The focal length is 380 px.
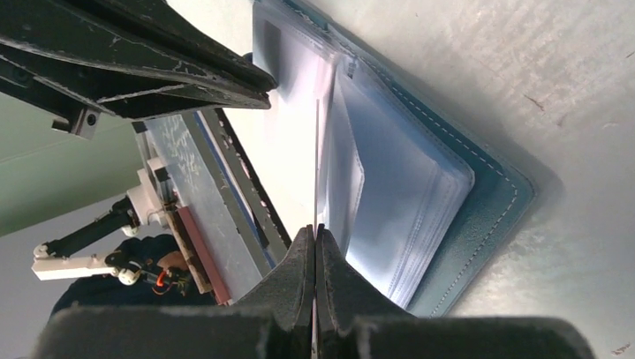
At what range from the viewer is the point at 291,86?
0.184 metres

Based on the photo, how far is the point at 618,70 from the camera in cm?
7.8

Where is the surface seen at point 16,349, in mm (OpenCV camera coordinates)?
(-1291, 730, 1597)

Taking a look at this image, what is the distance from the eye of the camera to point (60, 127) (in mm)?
195

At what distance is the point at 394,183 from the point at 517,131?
44mm

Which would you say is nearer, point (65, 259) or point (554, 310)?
point (554, 310)

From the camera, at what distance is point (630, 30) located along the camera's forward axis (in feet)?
0.245

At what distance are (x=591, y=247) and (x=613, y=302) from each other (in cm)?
1.6

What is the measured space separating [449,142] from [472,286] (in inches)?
2.33

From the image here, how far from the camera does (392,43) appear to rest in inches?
5.14

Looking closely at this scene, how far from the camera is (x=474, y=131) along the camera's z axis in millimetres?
115

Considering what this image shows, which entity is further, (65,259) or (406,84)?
(65,259)

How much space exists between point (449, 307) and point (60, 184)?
2039 millimetres

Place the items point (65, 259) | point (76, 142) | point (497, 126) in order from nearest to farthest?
1. point (497, 126)
2. point (65, 259)
3. point (76, 142)

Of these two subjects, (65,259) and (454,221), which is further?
(65,259)

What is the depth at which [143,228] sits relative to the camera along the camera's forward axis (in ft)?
3.624

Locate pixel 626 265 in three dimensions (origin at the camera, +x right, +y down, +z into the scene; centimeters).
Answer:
(7.5, 2.1, 9.1)

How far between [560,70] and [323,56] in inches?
3.49

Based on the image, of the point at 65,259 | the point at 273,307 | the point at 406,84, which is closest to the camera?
the point at 273,307

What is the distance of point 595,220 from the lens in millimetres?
93

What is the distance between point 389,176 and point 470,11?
58 millimetres

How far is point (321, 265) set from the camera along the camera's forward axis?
10.2 cm

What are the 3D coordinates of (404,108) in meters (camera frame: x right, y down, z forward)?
(0.029, -0.024, 0.130)
